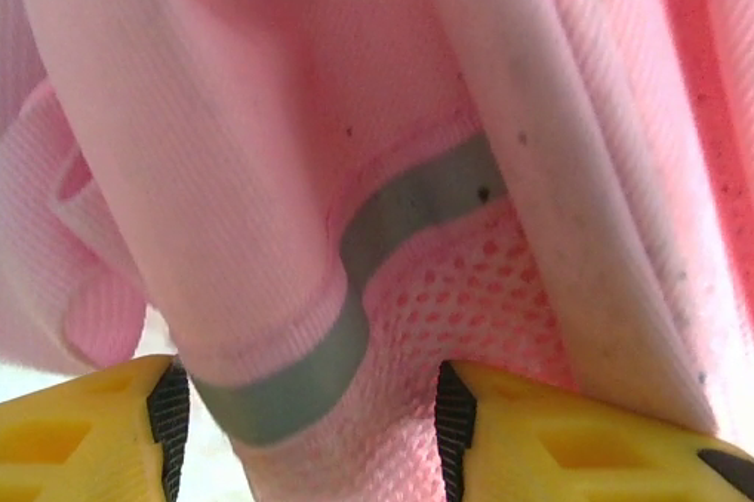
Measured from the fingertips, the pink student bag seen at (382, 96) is 48 mm away.
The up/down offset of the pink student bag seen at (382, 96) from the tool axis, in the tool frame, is 47 mm up.
